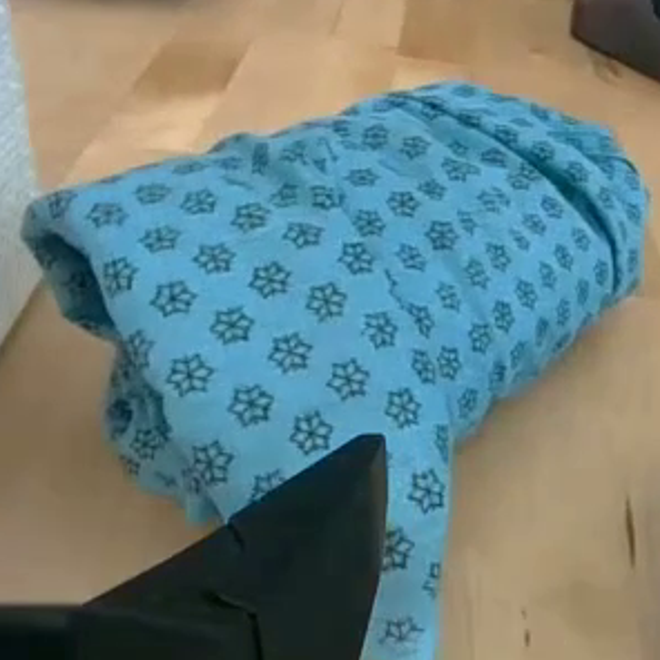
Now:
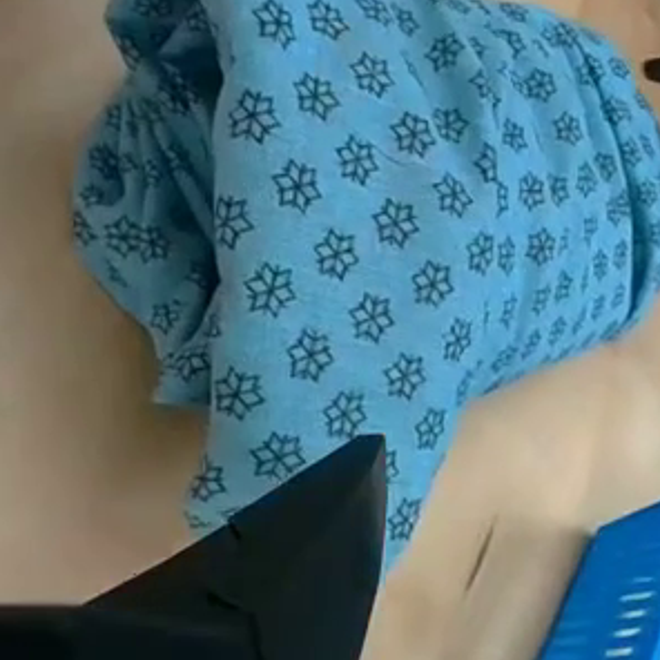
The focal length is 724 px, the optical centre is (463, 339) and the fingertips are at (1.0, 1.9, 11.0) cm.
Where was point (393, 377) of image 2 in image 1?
[338, 385]
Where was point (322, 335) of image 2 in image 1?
[253, 385]
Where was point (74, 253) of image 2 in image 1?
[136, 483]
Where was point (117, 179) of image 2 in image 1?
[129, 414]
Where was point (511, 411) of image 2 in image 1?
[588, 396]
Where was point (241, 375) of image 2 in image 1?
[204, 447]
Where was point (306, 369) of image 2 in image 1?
[254, 415]
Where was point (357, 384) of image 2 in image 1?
[307, 405]
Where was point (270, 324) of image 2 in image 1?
[204, 398]
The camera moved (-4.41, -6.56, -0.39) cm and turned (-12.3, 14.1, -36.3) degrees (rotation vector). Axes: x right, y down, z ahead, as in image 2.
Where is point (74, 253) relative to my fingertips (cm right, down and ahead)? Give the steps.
Same point in image 1: (136, 483)
Lens distortion: small
With the camera's turn undone = (136, 483) rotated by (12.3, -14.1, 36.3) degrees = (-81, 24)
Parallax in y = 24 - 253 = -229 px
Pixels from centre = 24 - 339 = -315 px
Depth = (focal length * move down - pixels from centre * move ahead) / parallax = (724 * (-6.56) - (-315) * (-0.39)) / (-229) = (-4749.44 - 122.85) / (-229) = -4872.29 / (-229) = 21.3 cm
Right of the camera ≈ -11.6 cm
Down from the camera ≈ -2.6 cm
From the fingertips = (right, down, depth) - fingertips = (-11.6, -2.6, 21.3) - (1.0, 1.9, 11.0) = (-12.6, -4.5, 10.3) cm
If I closed now, would that point be between the fingertips? no
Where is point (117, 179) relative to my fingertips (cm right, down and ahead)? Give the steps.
Same point in image 1: (129, 414)
Lens distortion: small
With the camera's turn undone = (129, 414) rotated by (12.3, -14.1, 36.3) degrees = (-47, -52)
Parallax in y = -52 - 179 = -231 px
Pixels from centre = -52 - 339 = -391 px
Depth = (focal length * move down - pixels from centre * move ahead) / parallax = (724 * (-6.56) - (-391) * (-0.39)) / (-231) = (-4749.44 - 152.49) / (-231) = -4901.93 / (-231) = 21.2 cm
Right of the camera = (x - centre x) * depth / focal length = (117 - 463) * 21.2 / 724 = -10.1 cm
Down from the camera = (y - centre y) * depth / focal length = (179 - 339) * 21.2 / 724 = -4.7 cm
From the fingertips = (right, down, depth) - fingertips = (-10.1, -4.7, 21.2) - (1.0, 1.9, 11.0) = (-11.1, -6.6, 10.2) cm
If I closed now, would that point be between the fingertips? no
